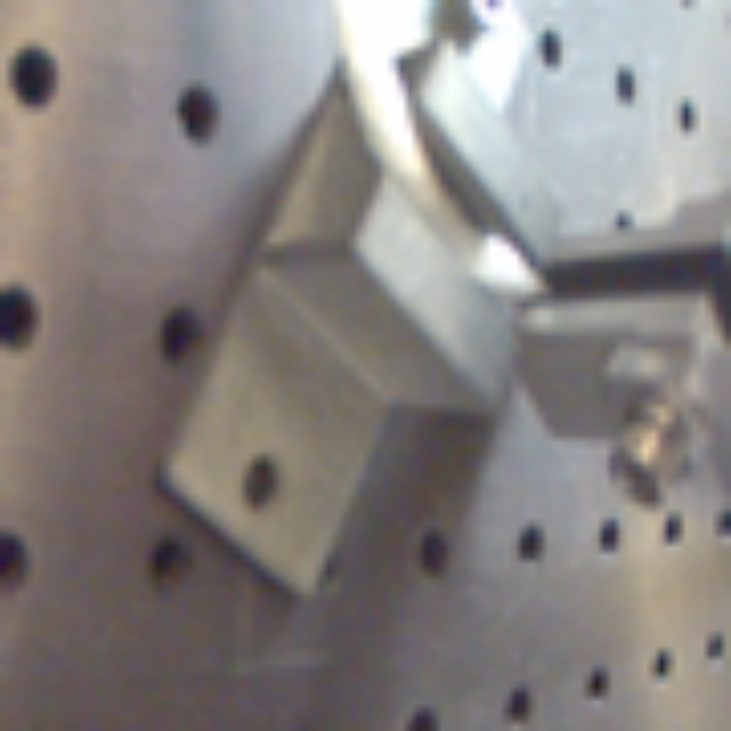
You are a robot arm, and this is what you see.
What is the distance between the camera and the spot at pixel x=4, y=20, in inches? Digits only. 4.0
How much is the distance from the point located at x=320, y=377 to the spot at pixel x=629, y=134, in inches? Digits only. 3.5
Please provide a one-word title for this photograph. Metalwork
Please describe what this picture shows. The picture is a blurry close-up of angled metal pieces on a metal surface with rows of round holes.
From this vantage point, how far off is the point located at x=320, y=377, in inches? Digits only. 5.0
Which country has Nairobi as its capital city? Kenya
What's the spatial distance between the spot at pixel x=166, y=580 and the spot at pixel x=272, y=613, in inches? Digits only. 0.6
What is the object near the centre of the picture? An angled metal bracket
